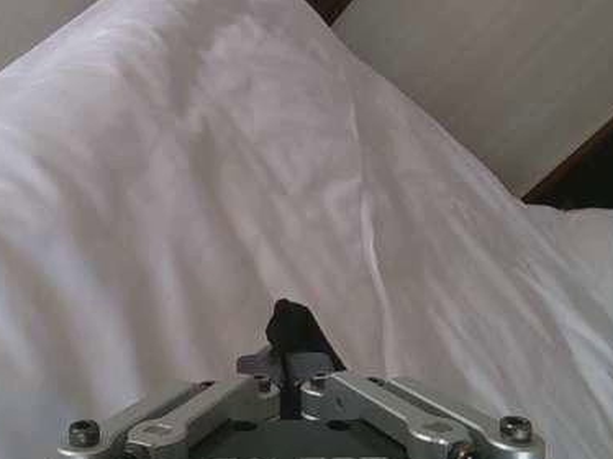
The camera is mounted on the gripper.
At what distance from the camera does the spot at pixel (500, 345) appear? No need to be exact. Answer: Around 67 centimetres
Tell me how far it is between the spot at pixel (500, 345) and the spot at pixel (399, 261). No need to be exact. Answer: Around 14 centimetres
Which one is more in the foreground, the spot at pixel (246, 207) or the spot at pixel (148, 233)? Answer: The spot at pixel (148, 233)
How far do you reckon the spot at pixel (363, 99) is from the spot at pixel (148, 233)? No need to be exact. Answer: Around 76 centimetres
How far is the spot at pixel (12, 320) from where the picture was taken? No need to be exact. Answer: Around 26 centimetres
